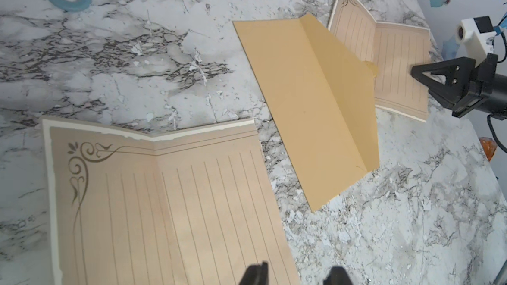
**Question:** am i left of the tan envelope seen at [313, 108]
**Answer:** yes

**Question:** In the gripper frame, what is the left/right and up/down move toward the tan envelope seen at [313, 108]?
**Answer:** right by 0.027 m; down by 0.073 m

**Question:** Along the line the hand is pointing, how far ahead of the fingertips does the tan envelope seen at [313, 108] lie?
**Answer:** 0.267 m

